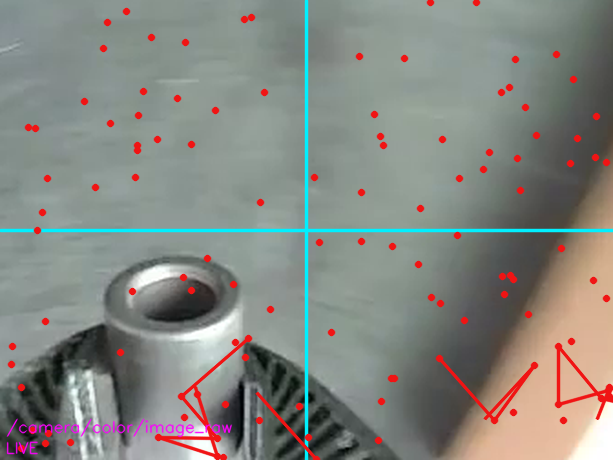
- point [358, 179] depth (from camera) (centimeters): 19.4
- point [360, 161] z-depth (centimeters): 19.2
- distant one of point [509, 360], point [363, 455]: point [509, 360]
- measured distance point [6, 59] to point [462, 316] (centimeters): 12.7
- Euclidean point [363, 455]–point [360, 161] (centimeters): 10.0
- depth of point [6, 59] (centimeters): 16.8
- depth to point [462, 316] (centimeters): 21.5
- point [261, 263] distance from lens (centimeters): 19.8
